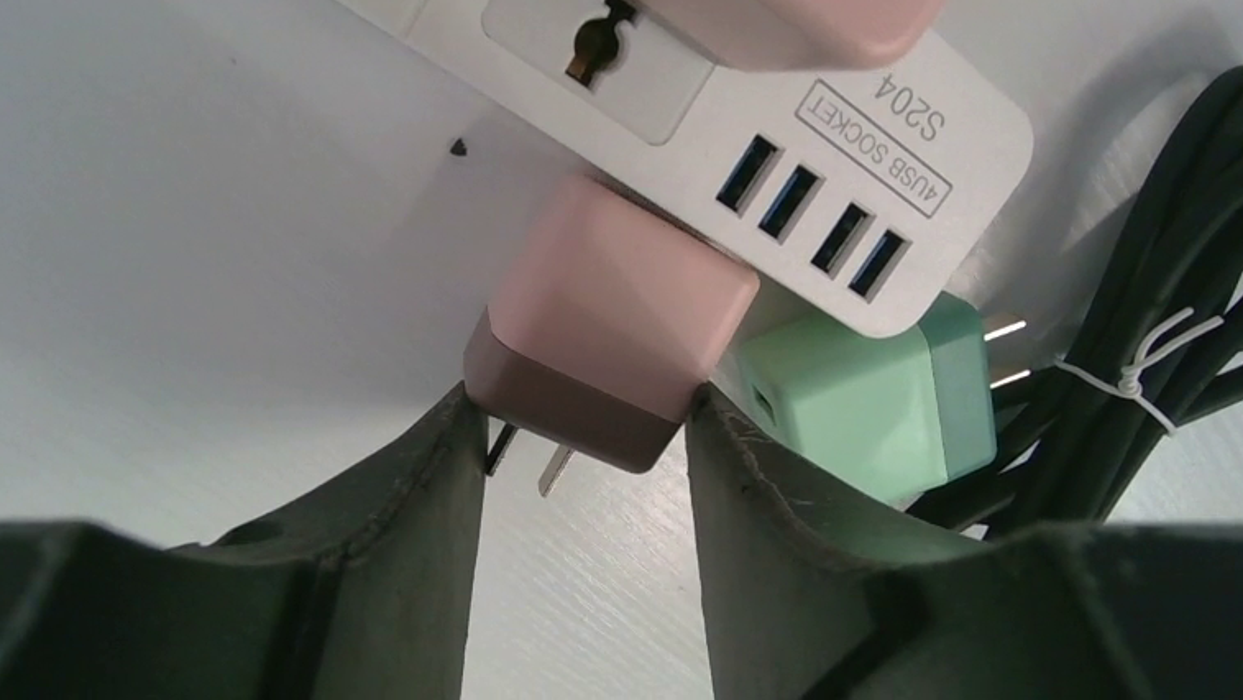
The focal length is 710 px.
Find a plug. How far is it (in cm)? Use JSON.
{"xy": [618, 322], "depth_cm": 12.3}
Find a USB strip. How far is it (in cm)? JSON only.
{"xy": [733, 84], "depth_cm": 10.9}
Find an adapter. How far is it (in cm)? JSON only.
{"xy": [864, 405], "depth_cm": 14.0}
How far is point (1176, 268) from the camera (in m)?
0.15
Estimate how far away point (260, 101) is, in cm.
12.3
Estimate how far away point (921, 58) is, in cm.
11.4
